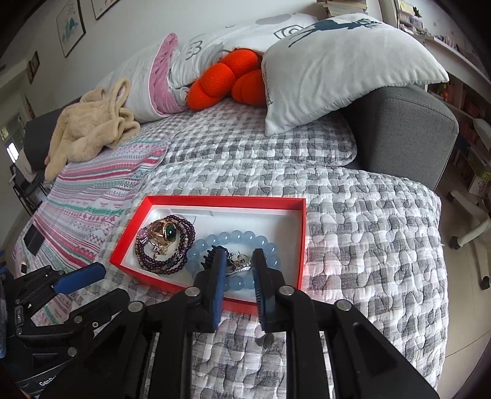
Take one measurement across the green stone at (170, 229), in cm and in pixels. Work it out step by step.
Actual size ~ 1.9 cm
Endpoints: (170, 222), (170, 241)
Apparent size = 241 - 222 = 19 px
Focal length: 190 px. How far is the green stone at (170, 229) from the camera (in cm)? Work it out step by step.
Distance from the camera = focal length * actual size / apparent size = 190 * 1.9 / 19 = 19.0 cm
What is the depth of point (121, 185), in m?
0.428
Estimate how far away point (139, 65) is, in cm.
64.9
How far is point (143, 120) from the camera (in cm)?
74.3
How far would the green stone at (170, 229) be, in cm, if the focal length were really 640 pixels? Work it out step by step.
Distance from the camera = focal length * actual size / apparent size = 640 * 1.9 / 19 = 64.0 cm
